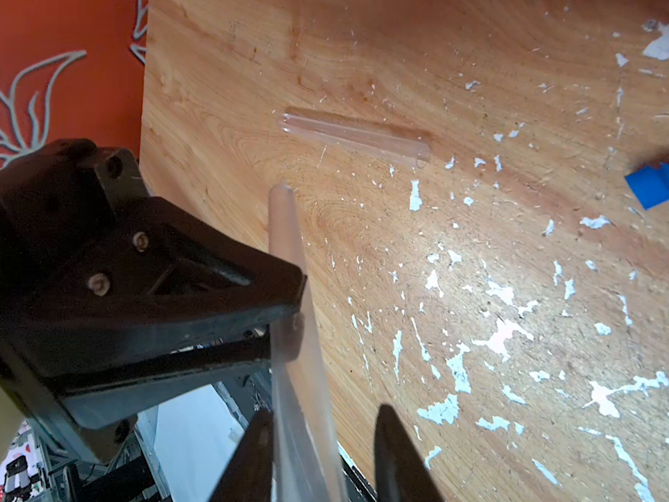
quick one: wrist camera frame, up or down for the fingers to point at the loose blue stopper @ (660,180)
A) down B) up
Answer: B
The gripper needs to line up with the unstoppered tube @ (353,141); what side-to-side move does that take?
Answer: Right: 0.7 in
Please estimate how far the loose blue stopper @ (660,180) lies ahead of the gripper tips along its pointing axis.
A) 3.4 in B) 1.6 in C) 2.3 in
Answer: A
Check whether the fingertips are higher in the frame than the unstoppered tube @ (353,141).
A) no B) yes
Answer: A
